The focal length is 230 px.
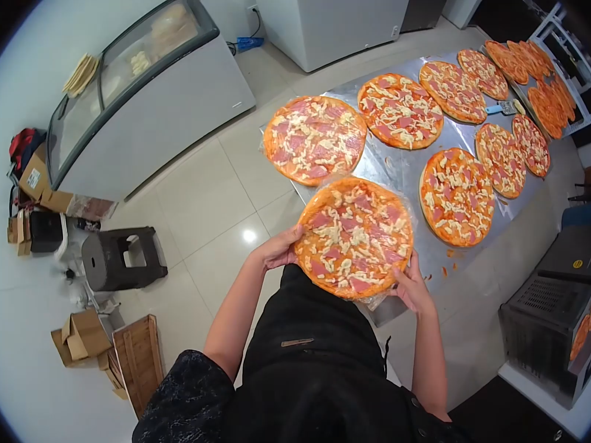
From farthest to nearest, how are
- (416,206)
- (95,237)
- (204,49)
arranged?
(95,237)
(204,49)
(416,206)

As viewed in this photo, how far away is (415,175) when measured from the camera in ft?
1.654

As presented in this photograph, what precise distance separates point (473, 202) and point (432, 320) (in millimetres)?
350

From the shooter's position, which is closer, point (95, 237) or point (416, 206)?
point (416, 206)

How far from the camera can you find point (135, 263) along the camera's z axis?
1.545 meters

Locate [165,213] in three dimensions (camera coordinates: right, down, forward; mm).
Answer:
(-937, -72, 1443)

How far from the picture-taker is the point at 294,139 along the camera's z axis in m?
0.532

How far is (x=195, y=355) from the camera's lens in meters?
0.231

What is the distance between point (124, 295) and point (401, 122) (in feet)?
7.040

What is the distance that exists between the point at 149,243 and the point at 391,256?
1497mm

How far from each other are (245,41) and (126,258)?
2.058m

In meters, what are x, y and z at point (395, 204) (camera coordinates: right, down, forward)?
(0.204, -0.037, 0.433)

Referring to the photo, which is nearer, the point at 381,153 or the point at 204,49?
the point at 381,153

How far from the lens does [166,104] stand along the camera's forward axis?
920 millimetres

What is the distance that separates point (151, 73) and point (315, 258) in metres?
1.019

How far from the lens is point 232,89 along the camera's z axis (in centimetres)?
106.1

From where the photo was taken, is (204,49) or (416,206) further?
(204,49)

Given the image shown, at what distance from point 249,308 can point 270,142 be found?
384 millimetres

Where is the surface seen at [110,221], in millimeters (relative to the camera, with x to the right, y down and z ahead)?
(-1693, -29, 1557)

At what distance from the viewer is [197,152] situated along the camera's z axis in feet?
4.771

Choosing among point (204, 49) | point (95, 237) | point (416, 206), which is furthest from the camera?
point (95, 237)

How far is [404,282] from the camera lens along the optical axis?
0.397 m

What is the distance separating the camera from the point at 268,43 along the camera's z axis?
146.1 cm
